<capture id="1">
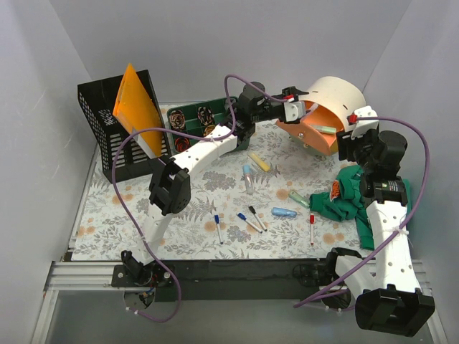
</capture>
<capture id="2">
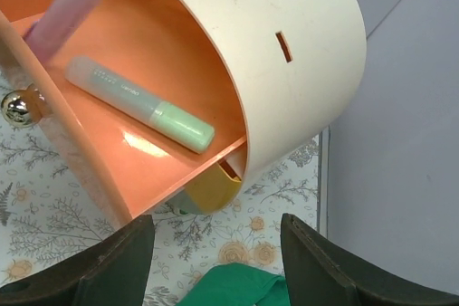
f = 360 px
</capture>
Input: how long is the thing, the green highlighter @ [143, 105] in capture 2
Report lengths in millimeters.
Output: The maximum extent of the green highlighter @ [143, 105] in capture 2 is roughly 118 millimeters.
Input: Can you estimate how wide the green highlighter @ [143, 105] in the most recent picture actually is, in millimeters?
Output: For the green highlighter @ [143, 105] in the most recent picture, the width is 22 millimeters.
